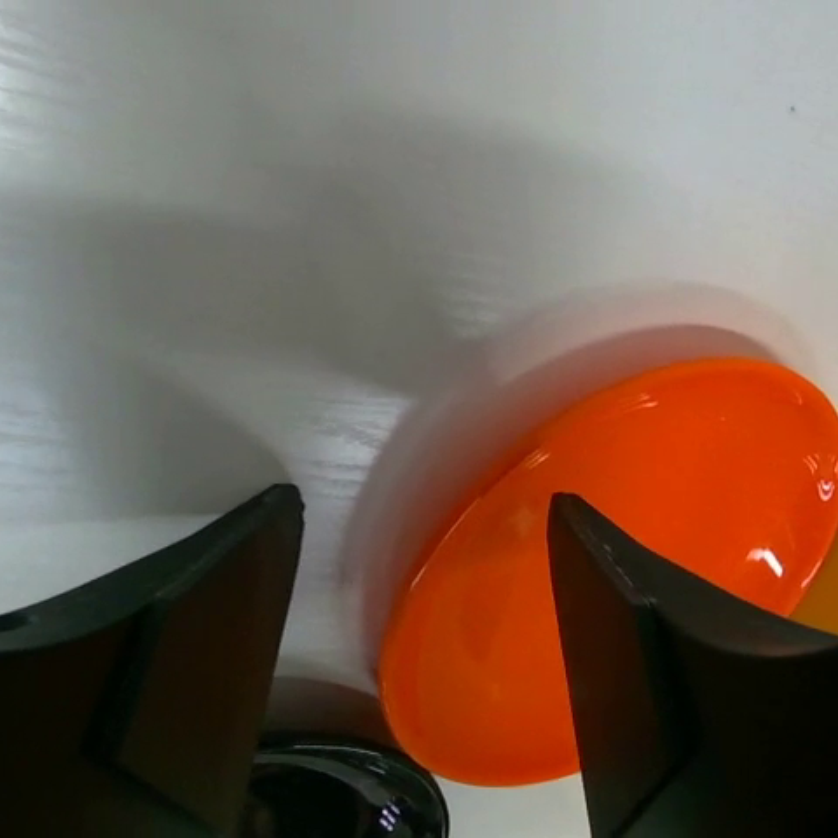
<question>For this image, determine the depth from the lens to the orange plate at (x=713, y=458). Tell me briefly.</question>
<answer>Roughly 0.191 metres.</answer>
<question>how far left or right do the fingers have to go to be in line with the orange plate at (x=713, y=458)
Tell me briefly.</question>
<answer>Just about 0.080 metres to the right.</answer>
